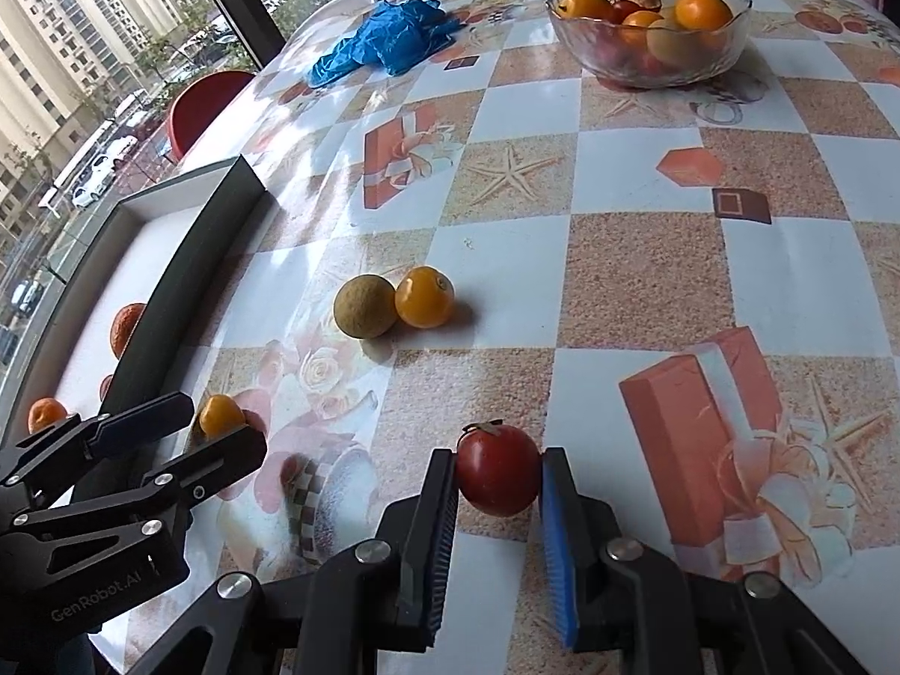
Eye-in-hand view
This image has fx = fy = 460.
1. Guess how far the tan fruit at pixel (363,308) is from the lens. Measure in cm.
The camera is 16.8 centimeters from the tan fruit at pixel (363,308).
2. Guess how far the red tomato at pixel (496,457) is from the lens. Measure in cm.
The camera is 11.1 centimeters from the red tomato at pixel (496,457).
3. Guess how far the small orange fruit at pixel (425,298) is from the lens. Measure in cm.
The camera is 16.5 centimeters from the small orange fruit at pixel (425,298).
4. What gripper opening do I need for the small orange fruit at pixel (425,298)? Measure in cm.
About 2.2 centimeters, judging by the image.
